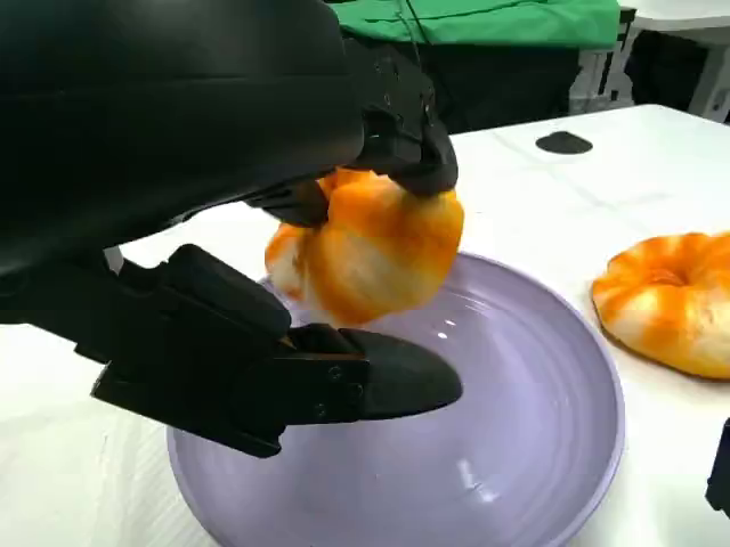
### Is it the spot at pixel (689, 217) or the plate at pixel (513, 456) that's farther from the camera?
spot at pixel (689, 217)

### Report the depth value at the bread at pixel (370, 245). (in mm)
154

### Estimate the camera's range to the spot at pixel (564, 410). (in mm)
213

